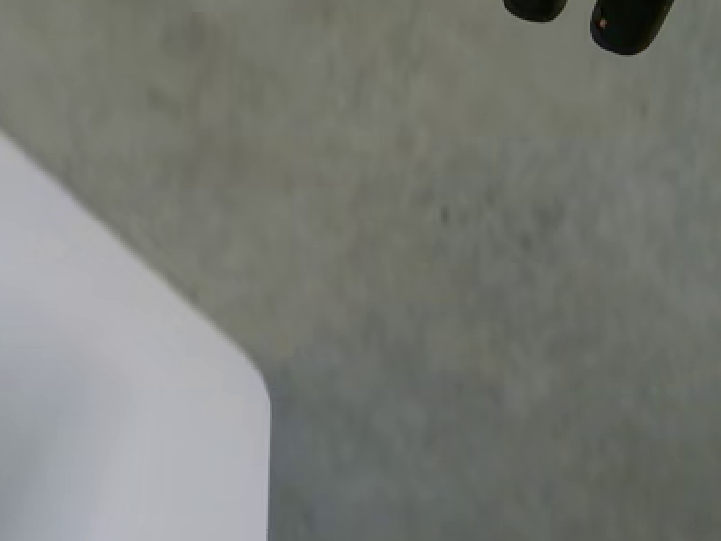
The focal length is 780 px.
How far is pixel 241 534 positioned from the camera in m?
0.48

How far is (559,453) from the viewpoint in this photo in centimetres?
74.7

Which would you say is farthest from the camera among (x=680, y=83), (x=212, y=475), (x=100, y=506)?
(x=680, y=83)

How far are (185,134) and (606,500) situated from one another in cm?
52.5

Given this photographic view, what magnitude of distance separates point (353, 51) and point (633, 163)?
0.801ft

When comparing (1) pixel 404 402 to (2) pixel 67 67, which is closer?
(2) pixel 67 67

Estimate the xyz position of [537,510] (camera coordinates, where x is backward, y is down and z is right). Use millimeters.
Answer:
(-773, 231, 169)

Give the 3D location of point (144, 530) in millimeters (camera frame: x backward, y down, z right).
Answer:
(-405, 136, -114)

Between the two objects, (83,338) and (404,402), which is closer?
(83,338)

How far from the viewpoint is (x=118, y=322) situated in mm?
567

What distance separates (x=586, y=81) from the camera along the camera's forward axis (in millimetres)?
608

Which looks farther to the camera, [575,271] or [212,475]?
[575,271]

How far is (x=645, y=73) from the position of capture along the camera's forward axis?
0.61m

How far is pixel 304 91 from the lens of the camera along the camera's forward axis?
599 millimetres

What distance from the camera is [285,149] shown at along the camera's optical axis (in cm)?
61.6

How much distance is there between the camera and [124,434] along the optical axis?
455mm

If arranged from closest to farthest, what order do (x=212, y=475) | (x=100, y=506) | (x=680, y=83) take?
(x=100, y=506) → (x=212, y=475) → (x=680, y=83)

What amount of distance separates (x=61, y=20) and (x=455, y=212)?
347 millimetres

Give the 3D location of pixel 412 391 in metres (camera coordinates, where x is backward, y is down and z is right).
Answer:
(-0.712, 0.108, 0.046)

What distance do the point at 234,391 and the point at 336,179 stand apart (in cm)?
18.8

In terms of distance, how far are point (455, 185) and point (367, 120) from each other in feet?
0.30

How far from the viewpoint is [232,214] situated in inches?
24.95

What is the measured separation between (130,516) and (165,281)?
0.908 ft
